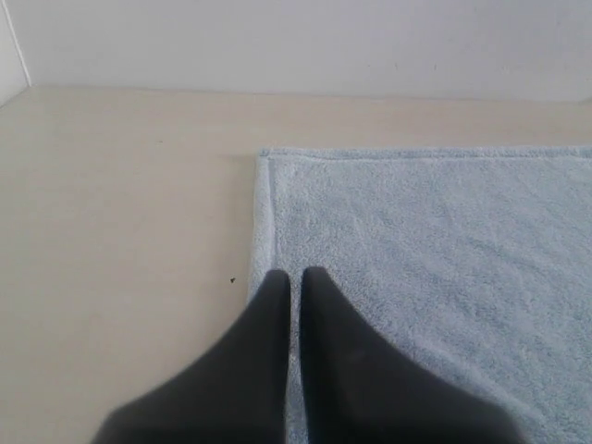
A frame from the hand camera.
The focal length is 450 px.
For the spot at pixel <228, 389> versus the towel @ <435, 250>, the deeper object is the towel @ <435, 250>.
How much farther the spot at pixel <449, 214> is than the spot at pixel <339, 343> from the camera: 35.4 cm.
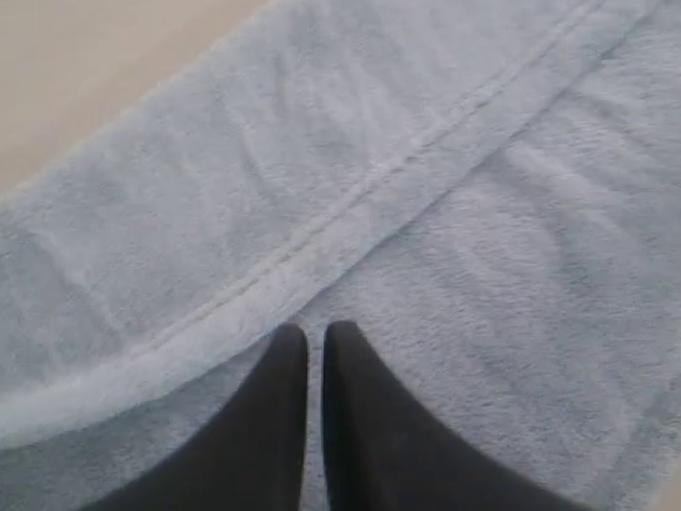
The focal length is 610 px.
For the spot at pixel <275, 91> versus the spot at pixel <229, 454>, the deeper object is the spot at pixel <275, 91>.
